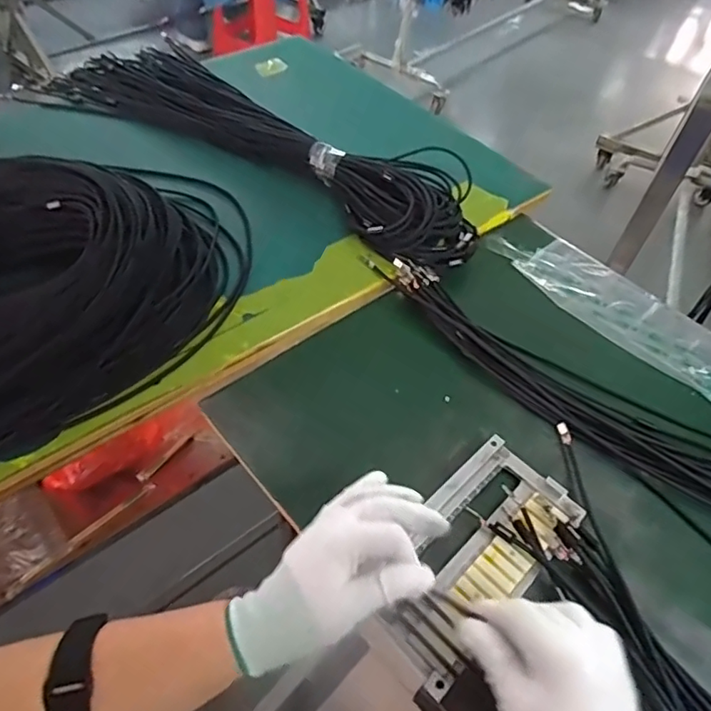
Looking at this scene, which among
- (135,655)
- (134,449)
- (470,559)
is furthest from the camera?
(134,449)

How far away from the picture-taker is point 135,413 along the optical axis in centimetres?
49.5

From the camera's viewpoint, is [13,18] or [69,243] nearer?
[69,243]

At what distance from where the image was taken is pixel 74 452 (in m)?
0.48

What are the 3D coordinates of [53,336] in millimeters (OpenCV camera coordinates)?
(-271, -17, 490)

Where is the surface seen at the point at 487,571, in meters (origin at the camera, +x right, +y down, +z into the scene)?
(0.104, 0.170, 0.440)

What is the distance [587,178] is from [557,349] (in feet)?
5.87

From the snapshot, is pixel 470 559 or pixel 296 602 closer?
pixel 296 602

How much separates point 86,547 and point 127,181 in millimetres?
521

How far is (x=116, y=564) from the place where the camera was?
0.80 metres

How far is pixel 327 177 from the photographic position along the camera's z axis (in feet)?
2.33

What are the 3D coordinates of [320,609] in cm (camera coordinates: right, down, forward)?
(-2.2, 15.9, 34.8)

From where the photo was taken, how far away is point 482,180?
33.73 inches

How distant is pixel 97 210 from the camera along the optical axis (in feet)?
1.67

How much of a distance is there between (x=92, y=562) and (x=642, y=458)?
28.38 inches

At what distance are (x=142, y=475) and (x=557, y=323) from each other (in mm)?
624

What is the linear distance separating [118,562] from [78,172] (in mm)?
548

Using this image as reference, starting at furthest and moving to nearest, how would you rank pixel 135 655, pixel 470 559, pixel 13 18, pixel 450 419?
pixel 13 18 → pixel 450 419 → pixel 470 559 → pixel 135 655

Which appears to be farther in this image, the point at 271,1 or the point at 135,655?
the point at 271,1

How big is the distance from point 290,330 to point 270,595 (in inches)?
11.07

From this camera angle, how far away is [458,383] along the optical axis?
21.93 inches

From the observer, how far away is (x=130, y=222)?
0.51 metres

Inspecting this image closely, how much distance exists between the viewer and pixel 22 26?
84.83 inches
